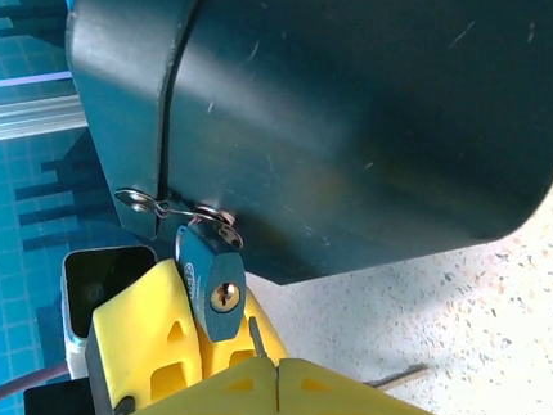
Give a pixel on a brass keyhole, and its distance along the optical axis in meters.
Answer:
[225, 297], 0.133 meters

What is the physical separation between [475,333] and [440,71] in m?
0.17

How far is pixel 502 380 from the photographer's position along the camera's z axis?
205mm

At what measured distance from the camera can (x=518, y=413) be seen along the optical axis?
0.652ft

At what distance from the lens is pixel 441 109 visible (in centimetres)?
7.6

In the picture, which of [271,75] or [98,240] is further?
[98,240]

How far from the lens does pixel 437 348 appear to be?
0.25 meters

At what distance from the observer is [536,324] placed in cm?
17.9

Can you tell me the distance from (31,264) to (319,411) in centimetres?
78.7

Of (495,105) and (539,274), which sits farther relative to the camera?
(539,274)

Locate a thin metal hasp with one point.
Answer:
(147, 202)

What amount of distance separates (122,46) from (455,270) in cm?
18.5

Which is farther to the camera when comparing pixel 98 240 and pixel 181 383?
pixel 98 240

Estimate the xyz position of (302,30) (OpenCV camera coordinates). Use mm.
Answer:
(4, -25, 72)

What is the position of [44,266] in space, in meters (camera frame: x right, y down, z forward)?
(-0.354, 0.090, 0.763)

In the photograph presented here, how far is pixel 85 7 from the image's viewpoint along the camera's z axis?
0.07 metres

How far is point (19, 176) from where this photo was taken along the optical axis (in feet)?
2.61

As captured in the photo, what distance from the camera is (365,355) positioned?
0.34 metres

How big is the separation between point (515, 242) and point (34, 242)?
0.75 meters

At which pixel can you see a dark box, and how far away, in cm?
(373, 53), 7.3 cm

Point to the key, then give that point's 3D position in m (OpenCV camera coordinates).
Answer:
(256, 338), at (-0.006, 0.038, 0.147)
